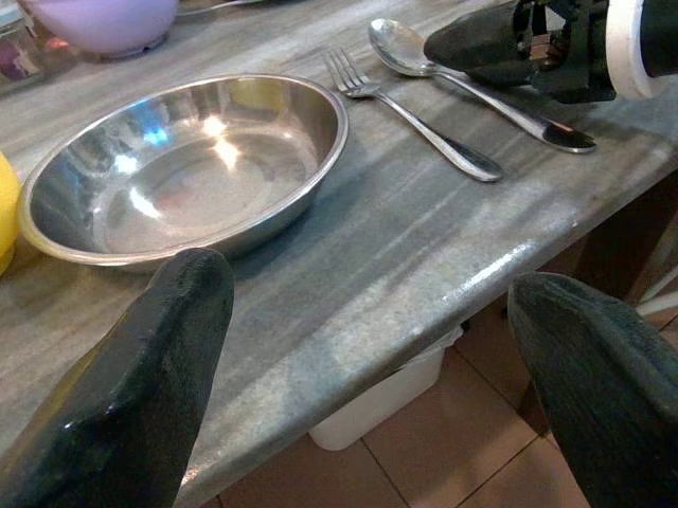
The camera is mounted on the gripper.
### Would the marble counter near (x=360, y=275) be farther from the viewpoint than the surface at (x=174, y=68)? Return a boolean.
false

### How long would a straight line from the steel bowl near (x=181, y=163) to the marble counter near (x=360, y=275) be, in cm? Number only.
13

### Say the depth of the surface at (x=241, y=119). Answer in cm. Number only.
26

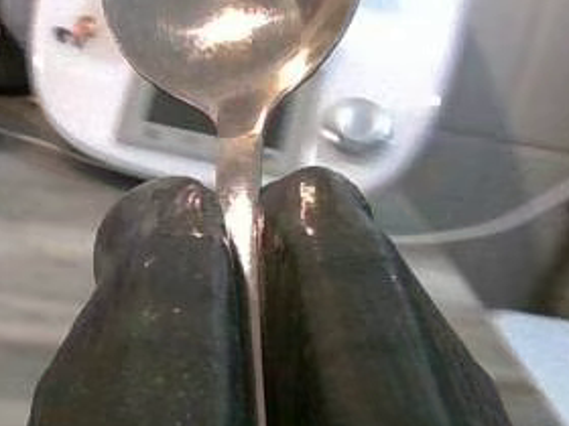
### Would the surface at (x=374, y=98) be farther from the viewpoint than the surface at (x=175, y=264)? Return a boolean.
true

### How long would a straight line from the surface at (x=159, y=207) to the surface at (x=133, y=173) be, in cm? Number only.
43

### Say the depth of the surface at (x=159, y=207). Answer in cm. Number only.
9

